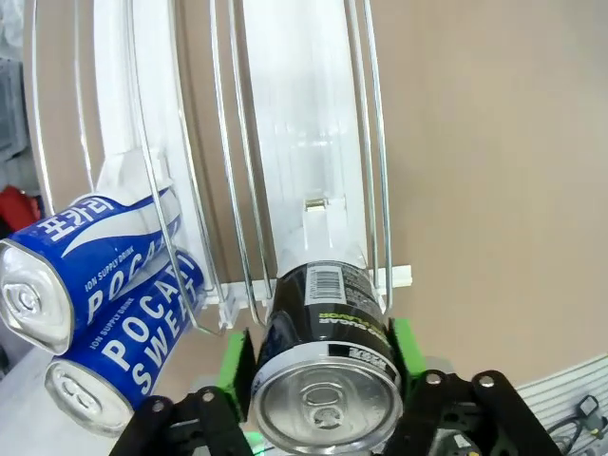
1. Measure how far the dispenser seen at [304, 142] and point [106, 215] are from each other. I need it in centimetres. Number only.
12.8
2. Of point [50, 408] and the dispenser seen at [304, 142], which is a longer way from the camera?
point [50, 408]
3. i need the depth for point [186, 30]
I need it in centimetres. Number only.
19.1
